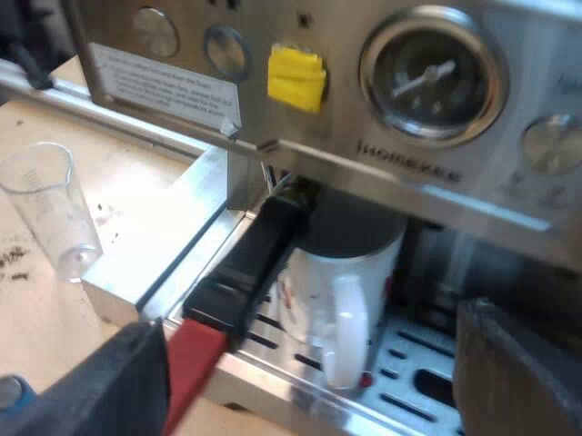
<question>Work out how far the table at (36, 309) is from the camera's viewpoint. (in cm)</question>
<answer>45.6 centimeters</answer>
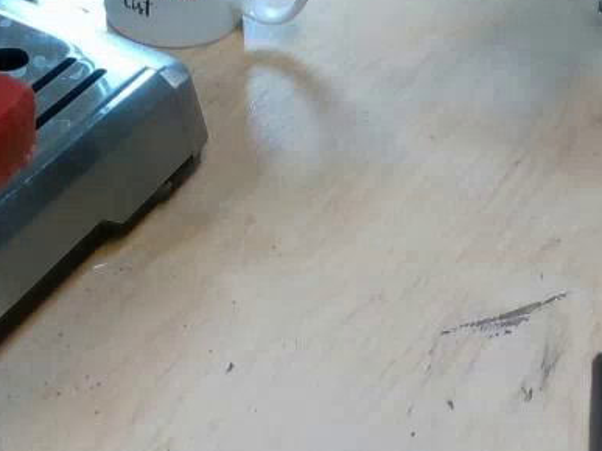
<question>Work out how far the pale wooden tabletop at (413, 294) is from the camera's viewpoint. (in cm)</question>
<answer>40.6 centimeters</answer>
